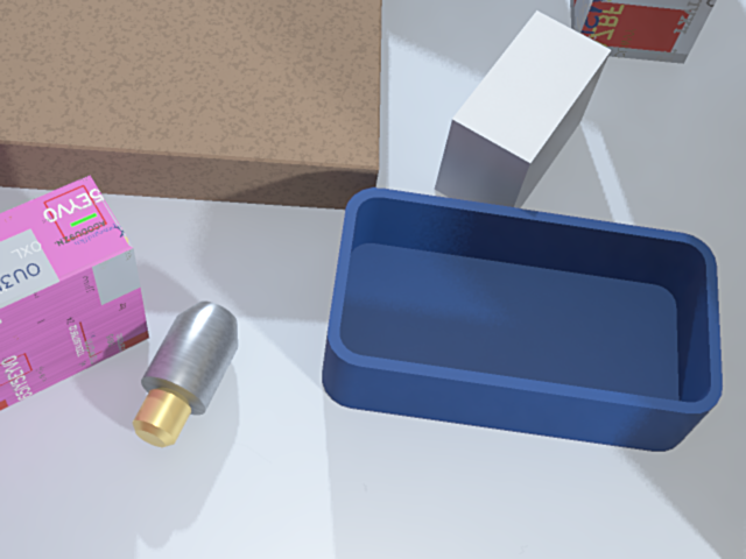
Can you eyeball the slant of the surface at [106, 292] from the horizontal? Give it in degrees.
90°
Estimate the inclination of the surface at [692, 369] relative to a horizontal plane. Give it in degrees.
90°
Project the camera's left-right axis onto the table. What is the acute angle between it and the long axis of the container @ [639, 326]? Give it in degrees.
6°
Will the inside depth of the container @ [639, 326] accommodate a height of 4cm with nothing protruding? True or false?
False
